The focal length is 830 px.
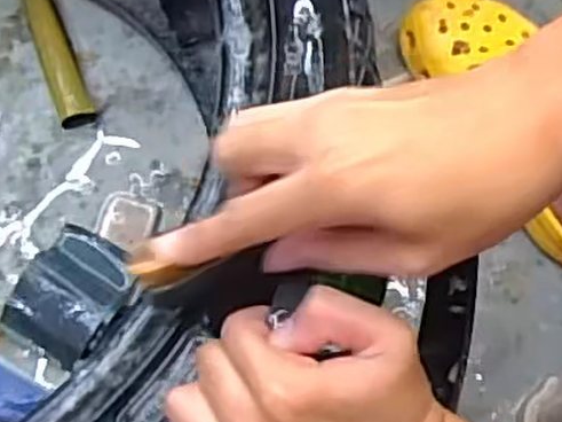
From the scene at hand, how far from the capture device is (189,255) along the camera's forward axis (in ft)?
1.053

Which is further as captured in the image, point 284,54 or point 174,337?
point 284,54

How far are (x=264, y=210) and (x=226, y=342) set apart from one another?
0.228ft

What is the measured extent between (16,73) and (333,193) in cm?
50.8

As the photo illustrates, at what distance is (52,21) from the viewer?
0.709 metres

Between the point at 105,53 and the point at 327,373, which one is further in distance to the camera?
the point at 105,53

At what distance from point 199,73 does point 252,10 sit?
0.755ft

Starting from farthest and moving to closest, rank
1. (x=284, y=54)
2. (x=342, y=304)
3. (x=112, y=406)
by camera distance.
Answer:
(x=284, y=54) > (x=112, y=406) > (x=342, y=304)

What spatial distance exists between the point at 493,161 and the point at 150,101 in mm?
468

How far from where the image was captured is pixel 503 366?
63.5 cm

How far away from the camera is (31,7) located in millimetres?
707

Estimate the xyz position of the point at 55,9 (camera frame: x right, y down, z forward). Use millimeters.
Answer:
(-199, -178, 720)

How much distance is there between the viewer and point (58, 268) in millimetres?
608

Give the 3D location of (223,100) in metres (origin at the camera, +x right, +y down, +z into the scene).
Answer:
(-0.030, -0.058, 0.436)

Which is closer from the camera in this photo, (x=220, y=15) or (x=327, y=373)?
(x=327, y=373)

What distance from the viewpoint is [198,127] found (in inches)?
27.41

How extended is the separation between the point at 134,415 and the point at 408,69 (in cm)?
45.7

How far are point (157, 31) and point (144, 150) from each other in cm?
10.3

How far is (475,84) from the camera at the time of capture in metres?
0.298

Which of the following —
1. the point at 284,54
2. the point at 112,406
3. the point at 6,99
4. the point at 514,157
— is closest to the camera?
the point at 514,157

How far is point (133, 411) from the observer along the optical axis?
35.1 centimetres

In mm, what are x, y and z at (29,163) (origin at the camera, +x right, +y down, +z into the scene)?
(-208, -39, 674)

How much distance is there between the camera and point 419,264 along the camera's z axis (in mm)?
298
